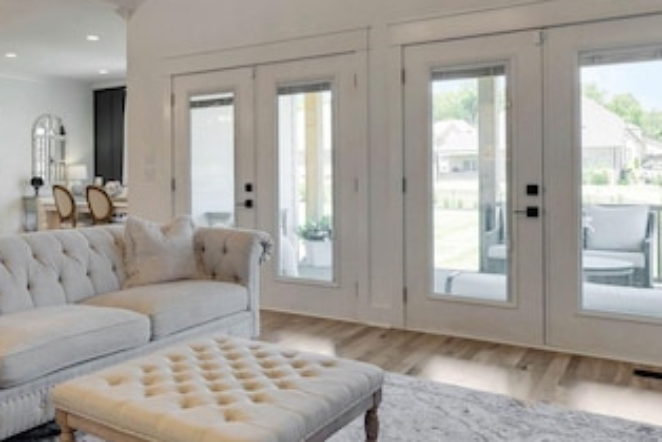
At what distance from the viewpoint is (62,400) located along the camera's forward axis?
206cm

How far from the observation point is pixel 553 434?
2956 mm

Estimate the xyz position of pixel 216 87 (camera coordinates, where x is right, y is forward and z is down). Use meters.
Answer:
(-1.03, 5.39, -1.19)

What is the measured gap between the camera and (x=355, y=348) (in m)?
4.24

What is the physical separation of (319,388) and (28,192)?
8266 millimetres

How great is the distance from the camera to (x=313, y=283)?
16.9ft

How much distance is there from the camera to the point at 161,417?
1.89 meters

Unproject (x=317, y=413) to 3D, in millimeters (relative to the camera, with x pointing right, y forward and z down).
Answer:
(-54, 2027, 596)

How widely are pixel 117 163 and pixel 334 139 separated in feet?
19.6

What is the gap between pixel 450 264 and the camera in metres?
4.61

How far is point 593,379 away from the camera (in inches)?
147

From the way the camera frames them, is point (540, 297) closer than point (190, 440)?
No

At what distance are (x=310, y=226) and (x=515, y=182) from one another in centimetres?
165

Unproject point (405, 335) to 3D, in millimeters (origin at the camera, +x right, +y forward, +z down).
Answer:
(499, 4590, 792)

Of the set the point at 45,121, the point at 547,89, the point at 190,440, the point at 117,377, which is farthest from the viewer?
the point at 45,121

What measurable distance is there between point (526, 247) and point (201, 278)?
212 cm

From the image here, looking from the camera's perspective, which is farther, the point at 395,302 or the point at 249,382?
the point at 395,302

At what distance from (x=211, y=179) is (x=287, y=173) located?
79cm

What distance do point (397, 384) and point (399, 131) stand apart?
190cm

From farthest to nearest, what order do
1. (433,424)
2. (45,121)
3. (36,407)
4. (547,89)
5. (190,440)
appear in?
(45,121)
(547,89)
(433,424)
(36,407)
(190,440)

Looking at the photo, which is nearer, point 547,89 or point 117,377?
point 117,377

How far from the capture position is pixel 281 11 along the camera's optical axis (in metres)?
5.03

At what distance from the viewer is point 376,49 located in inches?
184
